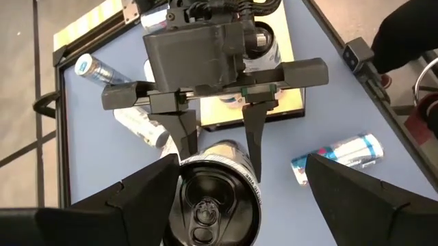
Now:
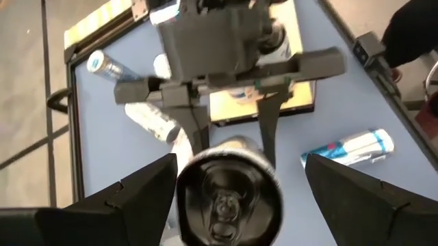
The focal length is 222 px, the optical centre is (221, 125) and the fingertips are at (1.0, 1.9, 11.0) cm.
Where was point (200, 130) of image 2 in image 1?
[187, 135]
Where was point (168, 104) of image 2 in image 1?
[155, 111]
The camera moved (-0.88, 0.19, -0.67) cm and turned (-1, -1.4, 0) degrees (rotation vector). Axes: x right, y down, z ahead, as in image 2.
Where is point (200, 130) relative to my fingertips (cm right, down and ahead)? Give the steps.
Match in image 1: (187, 135)
Lens distortion: small
Without the rotation = (187, 135) rotated by (1, 1.4, 0) degrees = (193, 131)
Parallax in x = 193 − 200 = -7 px, too small to triangulate
Depth ≈ 19.6 cm
Right of the camera = (x − centre x) × depth ÷ focal length = (200 − 221) × 19.6 ÷ 222 = -1.9 cm
Down from the camera = (y − centre y) × depth ÷ focal length = (130 − 125) × 19.6 ÷ 222 = 0.4 cm
Offset = (right, down, depth) − fingertips = (-1.9, 0.4, 19.6) − (1.0, 1.9, 11.0) = (-2.9, -1.5, 8.6) cm
Would closing now pinch that exact spot? no
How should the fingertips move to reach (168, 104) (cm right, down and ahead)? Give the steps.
Match in image 1: (155, 111)
Lens distortion: small
Without the rotation = (155, 111) rotated by (1, 1.4, 0) degrees = (161, 107)
Parallax in x = 161 − 168 = -7 px, too small to triangulate
Depth ≈ 18.9 cm
Right of the camera = (x − centre x) × depth ÷ focal length = (168 − 221) × 18.9 ÷ 222 = -4.5 cm
Down from the camera = (y − centre y) × depth ÷ focal length = (104 − 125) × 18.9 ÷ 222 = -1.8 cm
Offset = (right, down, depth) − fingertips = (-4.5, -1.8, 18.9) − (1.0, 1.9, 11.0) = (-5.5, -3.7, 7.9) cm
Would closing now pinch that exact spot? no
